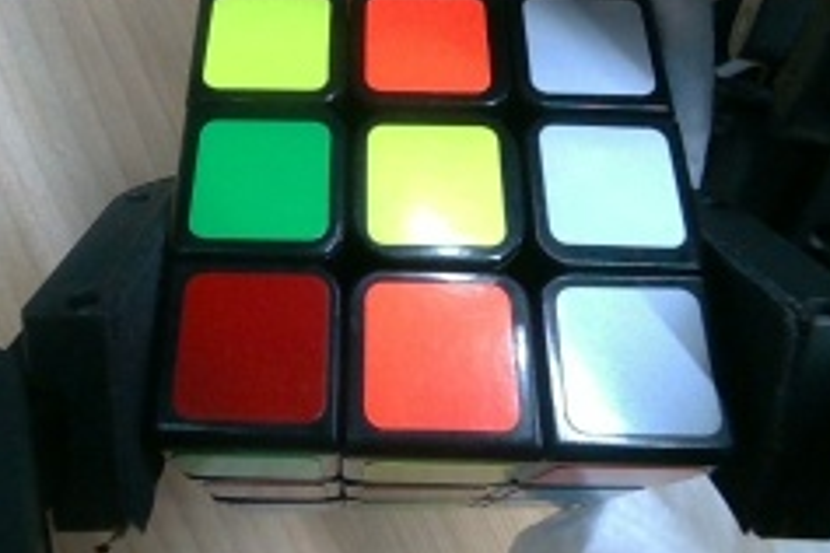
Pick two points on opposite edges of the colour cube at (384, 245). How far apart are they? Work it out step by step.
Real size ≈ 4.9 cm
Edge pixels: (169, 245), (695, 245)
Size in pixels = 695 − 169 = 526 px
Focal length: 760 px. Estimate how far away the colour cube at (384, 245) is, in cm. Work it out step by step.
Distance from the camera = focal length × real size ÷ size in pixels = 760 × 4.9 ÷ 526 = 7.1 cm
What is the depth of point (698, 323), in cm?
6.7
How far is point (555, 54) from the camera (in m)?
0.081
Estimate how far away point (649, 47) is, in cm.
8.6
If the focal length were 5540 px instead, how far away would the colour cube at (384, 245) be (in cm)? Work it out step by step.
Distance from the camera = focal length × real size ÷ size in pixels = 5540 × 4.9 ÷ 526 = 51.6 cm
